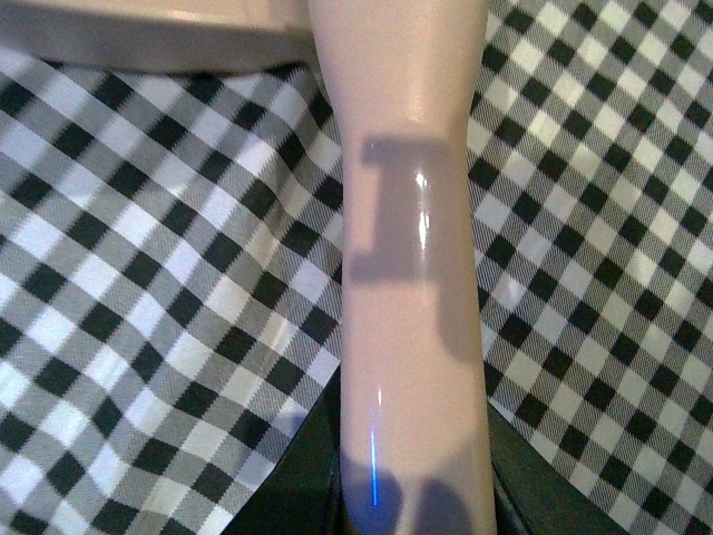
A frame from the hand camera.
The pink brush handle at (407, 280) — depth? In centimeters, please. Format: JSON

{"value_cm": 7.4}

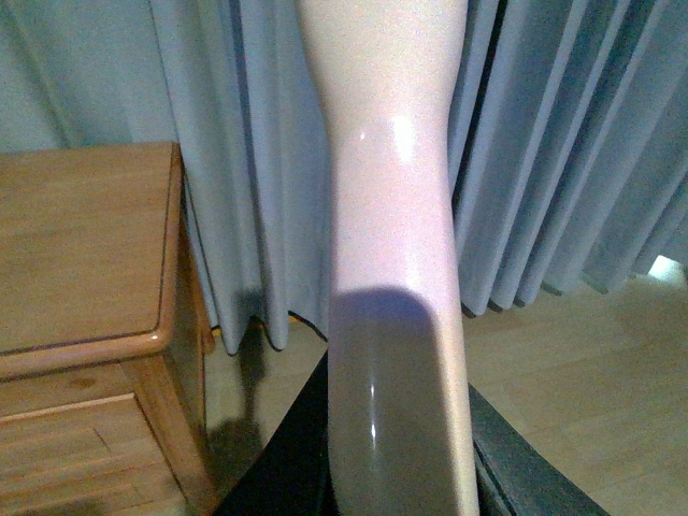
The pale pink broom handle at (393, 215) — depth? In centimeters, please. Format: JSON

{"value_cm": 7.8}

